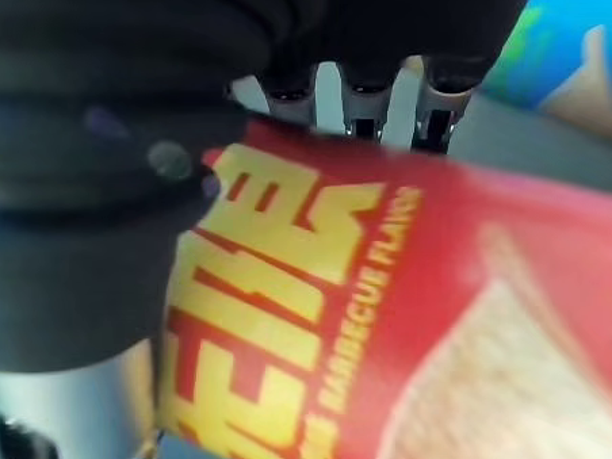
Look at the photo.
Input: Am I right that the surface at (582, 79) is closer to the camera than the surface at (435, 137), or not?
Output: No.
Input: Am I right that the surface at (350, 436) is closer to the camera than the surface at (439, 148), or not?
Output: Yes.
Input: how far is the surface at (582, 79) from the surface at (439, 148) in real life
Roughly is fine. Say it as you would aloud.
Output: Seven centimetres.
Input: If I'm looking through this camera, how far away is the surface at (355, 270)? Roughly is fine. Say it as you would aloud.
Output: Nine centimetres.
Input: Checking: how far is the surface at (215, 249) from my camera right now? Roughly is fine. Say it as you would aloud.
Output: Nine centimetres.
